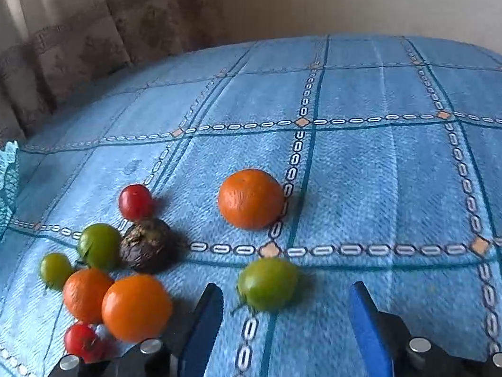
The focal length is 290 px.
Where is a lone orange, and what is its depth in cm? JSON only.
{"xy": [251, 199], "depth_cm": 16.8}
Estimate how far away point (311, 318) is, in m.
0.143
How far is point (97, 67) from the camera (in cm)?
52.6
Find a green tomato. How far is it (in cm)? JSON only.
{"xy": [268, 291], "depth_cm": 13.6}
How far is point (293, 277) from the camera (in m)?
0.142
